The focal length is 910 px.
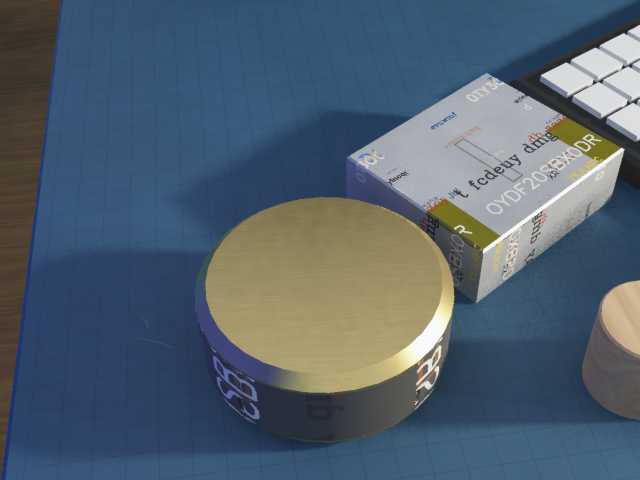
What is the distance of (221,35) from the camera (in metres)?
0.461

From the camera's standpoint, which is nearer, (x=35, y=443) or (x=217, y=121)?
(x=35, y=443)

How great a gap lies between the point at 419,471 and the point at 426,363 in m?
0.034

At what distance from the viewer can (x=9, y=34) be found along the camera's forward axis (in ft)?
5.210

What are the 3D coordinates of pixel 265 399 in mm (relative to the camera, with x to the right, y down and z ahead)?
(-17, 49, 278)

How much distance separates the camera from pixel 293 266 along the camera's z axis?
0.982ft

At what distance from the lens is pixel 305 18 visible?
1.543 ft

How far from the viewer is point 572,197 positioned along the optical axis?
339mm

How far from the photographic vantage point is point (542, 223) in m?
0.333

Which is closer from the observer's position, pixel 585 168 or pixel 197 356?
pixel 197 356

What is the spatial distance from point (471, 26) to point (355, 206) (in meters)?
0.183

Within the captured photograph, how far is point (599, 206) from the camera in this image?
14.28 inches

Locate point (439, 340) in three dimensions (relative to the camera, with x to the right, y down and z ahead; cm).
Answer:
(3.7, 3.1, 28.3)

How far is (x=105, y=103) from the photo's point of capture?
0.423 metres

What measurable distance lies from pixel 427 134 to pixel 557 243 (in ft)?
0.216

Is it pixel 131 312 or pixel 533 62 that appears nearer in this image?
pixel 131 312

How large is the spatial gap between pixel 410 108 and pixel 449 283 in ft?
0.459

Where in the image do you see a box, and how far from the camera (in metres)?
[487, 179], 0.337 metres
